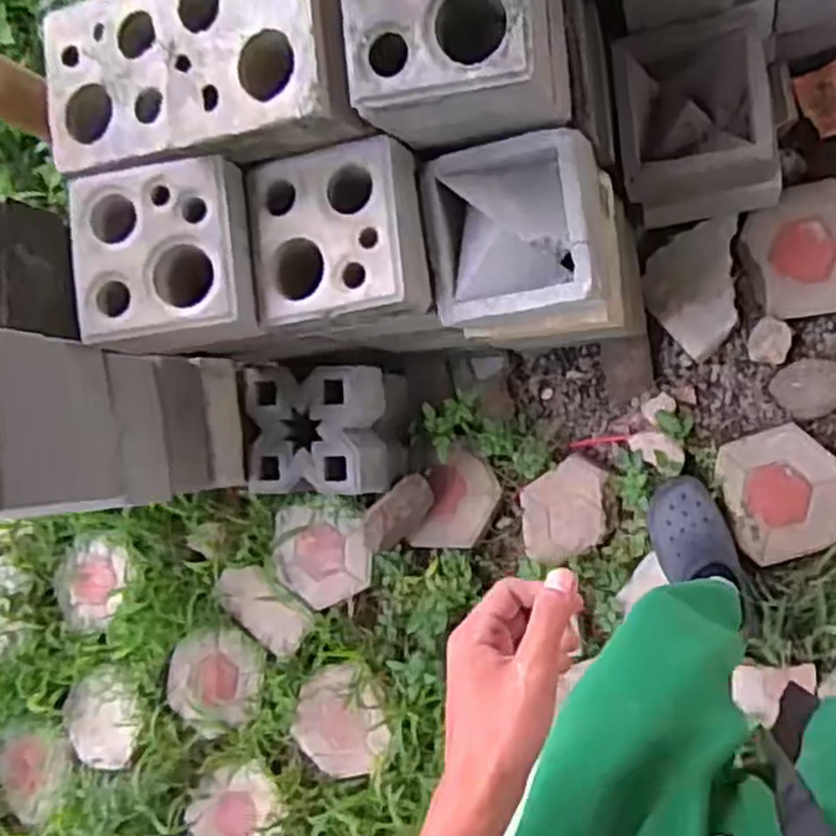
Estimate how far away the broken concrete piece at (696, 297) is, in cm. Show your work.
Edges: (700, 222), (700, 362)
True size: about 22.5 cm
Size in pixels = 362 - 222 = 140 px
Focal length: about 820 px
Depth = focal length * true size / size in pixels = 820 * 22.5 / 140 = 131.8 cm
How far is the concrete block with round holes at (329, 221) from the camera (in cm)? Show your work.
Edges: (322, 149), (346, 327)
True size: about 22.0 cm
Size in pixels = sqrt((346 - 322)^2 + (327 - 149)^2) = 180 px
Depth = focal length * true size / size in pixels = 820 * 22.0 / 180 = 100.2 cm
